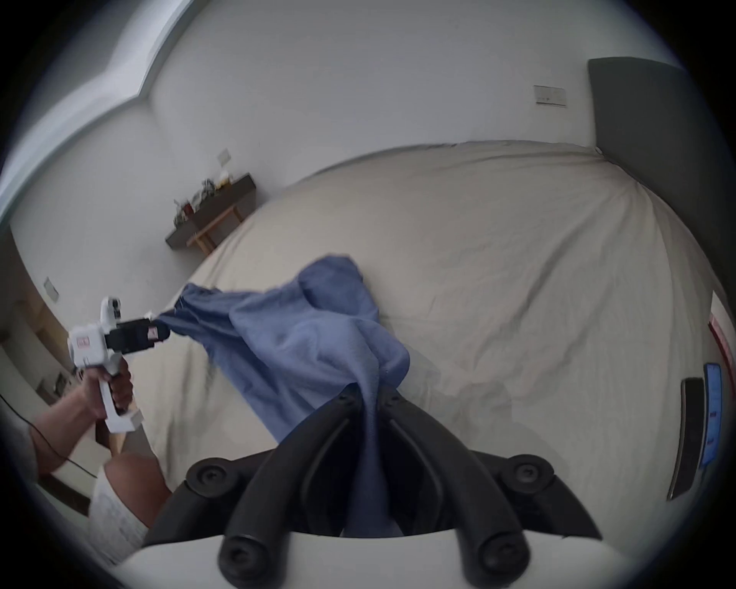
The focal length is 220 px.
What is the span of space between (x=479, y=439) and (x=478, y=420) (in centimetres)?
1.8

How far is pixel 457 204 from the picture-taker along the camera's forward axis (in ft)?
1.406

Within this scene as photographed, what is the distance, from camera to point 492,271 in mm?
276

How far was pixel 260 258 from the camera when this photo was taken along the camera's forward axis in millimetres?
596

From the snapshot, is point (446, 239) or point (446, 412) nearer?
point (446, 412)

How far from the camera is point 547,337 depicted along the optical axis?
0.186 metres

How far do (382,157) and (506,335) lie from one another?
1.119 m

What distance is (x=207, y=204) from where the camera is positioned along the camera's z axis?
113.6 centimetres

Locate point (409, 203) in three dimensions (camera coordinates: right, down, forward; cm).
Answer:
(10.4, -22.2, 49.8)

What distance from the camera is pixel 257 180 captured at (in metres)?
1.418

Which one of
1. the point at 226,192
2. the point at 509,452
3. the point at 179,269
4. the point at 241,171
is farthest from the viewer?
the point at 179,269

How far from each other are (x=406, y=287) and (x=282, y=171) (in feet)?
4.829

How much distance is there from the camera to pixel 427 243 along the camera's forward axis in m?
0.368

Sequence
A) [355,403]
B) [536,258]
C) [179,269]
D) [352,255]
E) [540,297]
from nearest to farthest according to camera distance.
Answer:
[355,403], [540,297], [536,258], [352,255], [179,269]

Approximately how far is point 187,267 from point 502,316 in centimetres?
248.7

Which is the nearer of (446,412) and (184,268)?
(446,412)

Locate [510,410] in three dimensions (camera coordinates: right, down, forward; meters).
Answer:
(0.135, 0.109, 0.157)

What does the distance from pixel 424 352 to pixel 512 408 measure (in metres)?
0.114

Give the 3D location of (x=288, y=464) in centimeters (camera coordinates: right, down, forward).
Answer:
(-2.4, 5.1, 4.9)

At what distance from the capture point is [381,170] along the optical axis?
0.815m

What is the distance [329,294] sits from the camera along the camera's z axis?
10.75 inches

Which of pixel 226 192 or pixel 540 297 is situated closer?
pixel 540 297

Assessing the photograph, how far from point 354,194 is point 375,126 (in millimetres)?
606
